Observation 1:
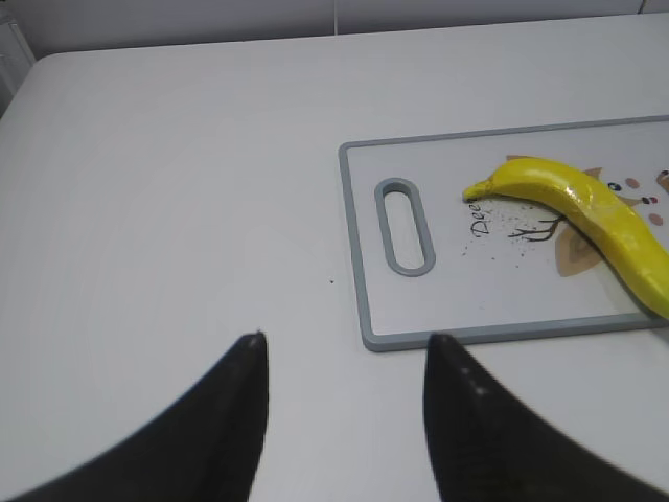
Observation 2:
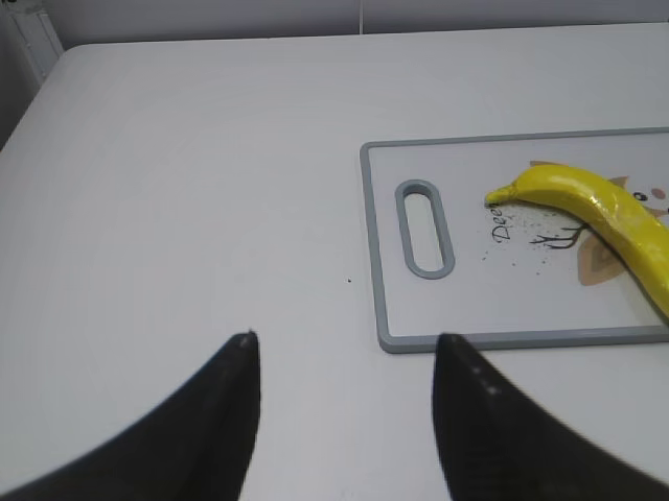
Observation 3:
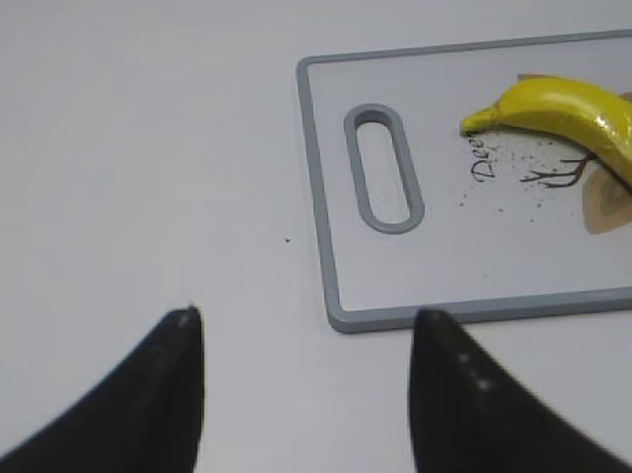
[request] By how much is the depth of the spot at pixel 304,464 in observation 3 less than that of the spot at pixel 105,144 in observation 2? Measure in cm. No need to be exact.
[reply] 20 cm
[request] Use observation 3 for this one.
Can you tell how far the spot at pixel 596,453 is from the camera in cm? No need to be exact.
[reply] about 8 cm
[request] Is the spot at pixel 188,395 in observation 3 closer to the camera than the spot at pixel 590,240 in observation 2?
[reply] yes
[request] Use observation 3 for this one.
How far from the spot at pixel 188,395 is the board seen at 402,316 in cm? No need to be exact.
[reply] about 28 cm
